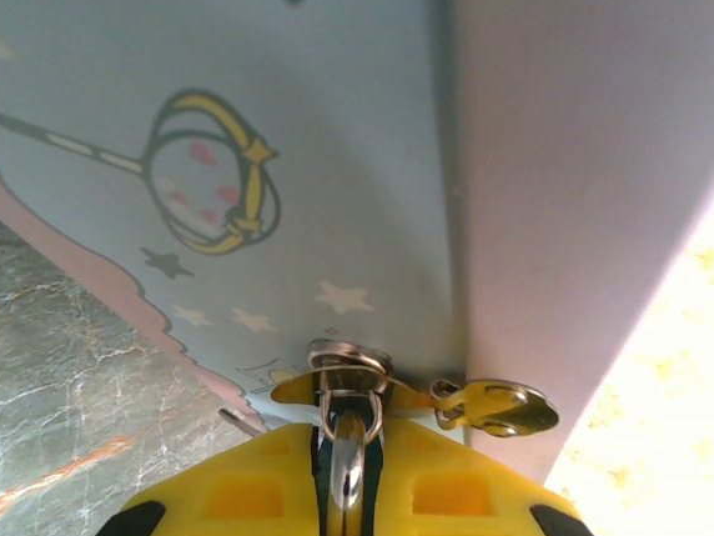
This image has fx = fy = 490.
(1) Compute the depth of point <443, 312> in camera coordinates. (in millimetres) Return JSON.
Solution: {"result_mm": 65}
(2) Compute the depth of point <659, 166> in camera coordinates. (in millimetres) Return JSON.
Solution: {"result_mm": 43}
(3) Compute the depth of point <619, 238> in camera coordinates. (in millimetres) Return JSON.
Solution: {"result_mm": 50}
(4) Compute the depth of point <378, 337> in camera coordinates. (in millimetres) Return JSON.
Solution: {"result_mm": 72}
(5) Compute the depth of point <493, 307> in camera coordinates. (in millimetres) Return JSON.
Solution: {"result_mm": 62}
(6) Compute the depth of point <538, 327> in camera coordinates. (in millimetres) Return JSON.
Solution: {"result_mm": 64}
